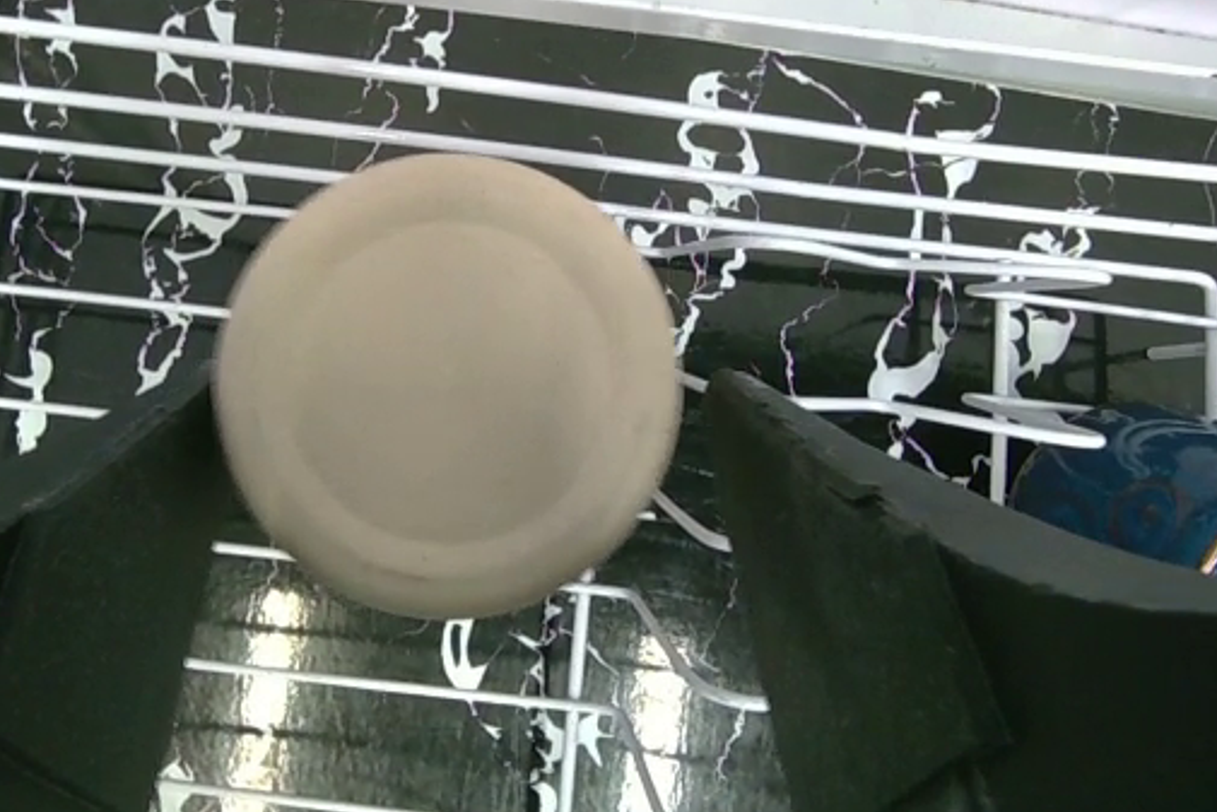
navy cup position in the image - (1157, 487)
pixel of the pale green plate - pale green plate not visible
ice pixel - not in view
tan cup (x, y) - (447, 386)
